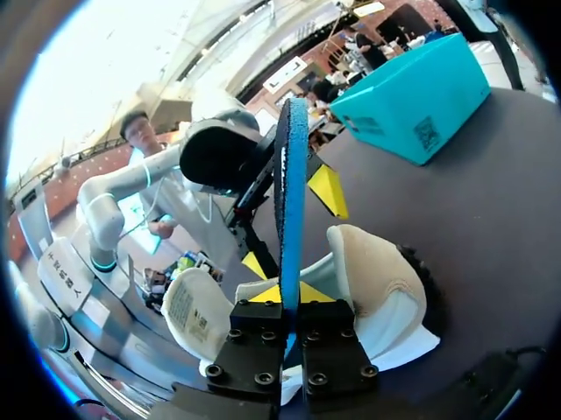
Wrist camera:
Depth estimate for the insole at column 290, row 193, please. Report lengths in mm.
Around 65 millimeters
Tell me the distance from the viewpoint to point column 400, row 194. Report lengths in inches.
Around 9.4 inches
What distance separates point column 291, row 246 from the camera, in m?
Around 0.070 meters
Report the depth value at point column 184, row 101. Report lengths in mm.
Around 4419 millimeters
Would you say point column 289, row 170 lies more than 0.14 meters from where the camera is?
Nope
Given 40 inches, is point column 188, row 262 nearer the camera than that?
Nope
